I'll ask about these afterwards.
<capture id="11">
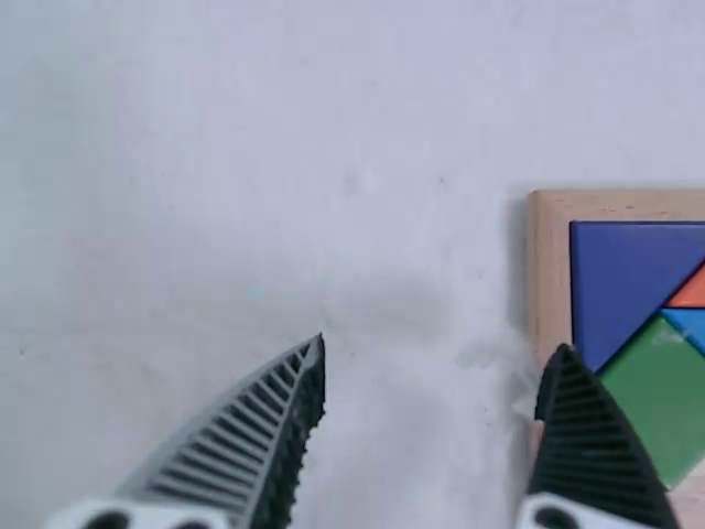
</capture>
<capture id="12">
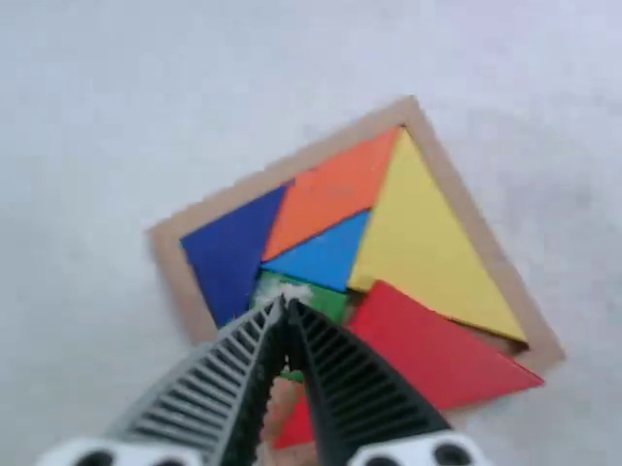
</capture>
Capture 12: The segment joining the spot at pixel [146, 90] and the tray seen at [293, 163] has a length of 3.2 in.
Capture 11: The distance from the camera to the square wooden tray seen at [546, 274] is 5.9 in.
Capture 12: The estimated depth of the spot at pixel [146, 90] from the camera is 8.1 in.
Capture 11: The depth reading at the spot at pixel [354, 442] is 6.1 in.
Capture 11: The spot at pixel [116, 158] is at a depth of 6.6 in.
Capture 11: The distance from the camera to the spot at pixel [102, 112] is 6.6 in.
